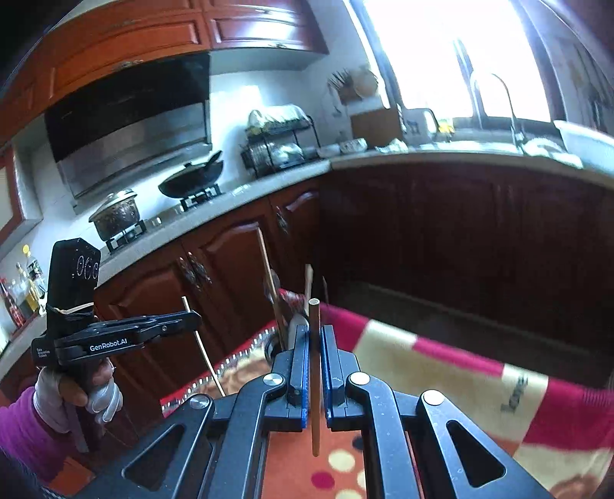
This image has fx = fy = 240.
viewer distance to point (274,93) = 134.5 cm
point (366,199) distance from viewpoint = 105.2 cm
straight-line distance point (217,337) to point (263,121) = 116.4 cm
farther from viewpoint point (221,118) vs point (217,337) = point (221,118)
3D dist point (357,440) to point (274,93) = 190.5 cm
lens-to-point (357,440) distance = 28.1 cm
